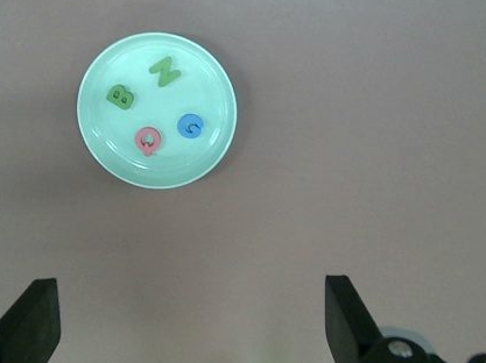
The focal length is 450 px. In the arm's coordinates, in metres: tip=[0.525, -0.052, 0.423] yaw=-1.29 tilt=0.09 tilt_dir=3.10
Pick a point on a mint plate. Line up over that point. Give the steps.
Mint plate: pixel (197, 89)
Going straight down, the gripper lands at: (219, 100)
Gap right in the image ≈ -0.028 m
Gap up in the image ≈ 0.014 m
Image right, in the arm's axes = (cos(yaw), sin(yaw)) = (cos(-1.29), sin(-1.29)) = (0.277, -0.961)
Image up, in the arm's axes = (-sin(yaw), cos(yaw)) = (0.961, 0.277)
Move = gap right * image right + gap up * image up = -0.028 * (0.277, -0.961) + 0.014 * (0.961, 0.277) = (0.006, 0.031) m
Target = tip + move = (0.525, -0.052) + (0.006, 0.031) = (0.531, -0.021) m
Distance to move = sqrt(0.006^2 + 0.031^2) = 0.032 m
Already lined up (within 0.02 m)? 0.032 >= 0.02, so no
